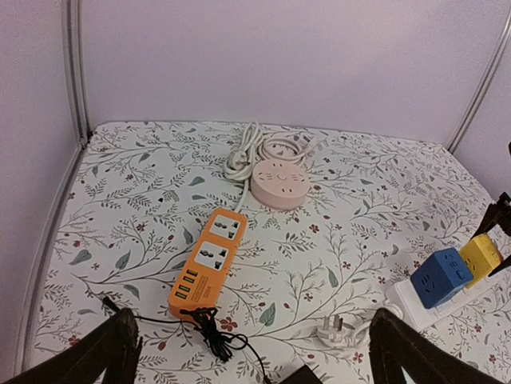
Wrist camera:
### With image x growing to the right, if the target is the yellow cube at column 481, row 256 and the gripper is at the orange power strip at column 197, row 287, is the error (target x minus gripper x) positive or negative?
Positive.

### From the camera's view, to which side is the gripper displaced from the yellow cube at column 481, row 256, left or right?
Left.

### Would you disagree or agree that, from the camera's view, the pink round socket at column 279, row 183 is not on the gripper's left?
Agree.

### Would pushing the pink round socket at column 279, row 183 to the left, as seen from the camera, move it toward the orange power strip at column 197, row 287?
Yes.

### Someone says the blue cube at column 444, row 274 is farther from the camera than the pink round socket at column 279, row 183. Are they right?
No.

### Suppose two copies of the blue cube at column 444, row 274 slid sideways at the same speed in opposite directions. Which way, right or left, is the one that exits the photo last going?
Left.

